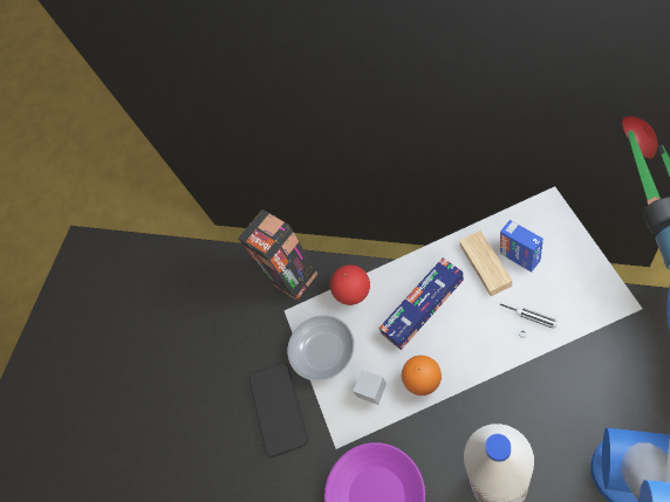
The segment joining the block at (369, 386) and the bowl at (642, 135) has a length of 0.593 m.
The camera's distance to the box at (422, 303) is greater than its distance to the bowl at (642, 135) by 0.182 m.
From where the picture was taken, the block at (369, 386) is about 1.087 m away.
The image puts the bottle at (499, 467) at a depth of 0.758 m.
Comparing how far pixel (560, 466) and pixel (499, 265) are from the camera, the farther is pixel (499, 265).
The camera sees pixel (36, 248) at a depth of 2.275 m.
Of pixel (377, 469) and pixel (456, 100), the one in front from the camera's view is pixel (377, 469).
